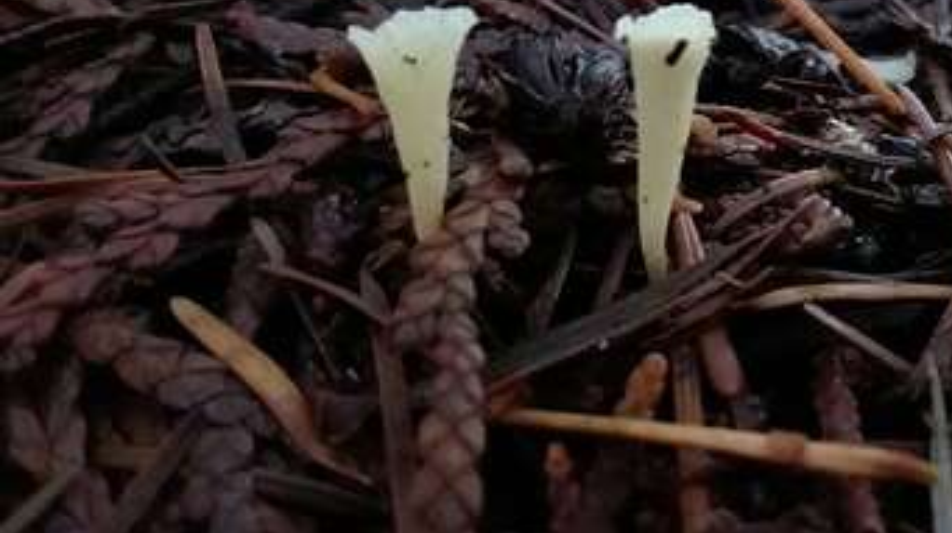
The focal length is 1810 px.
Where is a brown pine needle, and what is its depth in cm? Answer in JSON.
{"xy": [735, 442], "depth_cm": 9.1}
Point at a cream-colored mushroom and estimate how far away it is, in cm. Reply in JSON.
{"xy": [663, 113], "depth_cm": 9.6}
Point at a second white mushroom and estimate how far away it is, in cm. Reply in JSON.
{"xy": [420, 96], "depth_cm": 9.5}
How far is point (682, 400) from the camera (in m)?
0.094
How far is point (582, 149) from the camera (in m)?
0.103
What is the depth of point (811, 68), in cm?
11.6
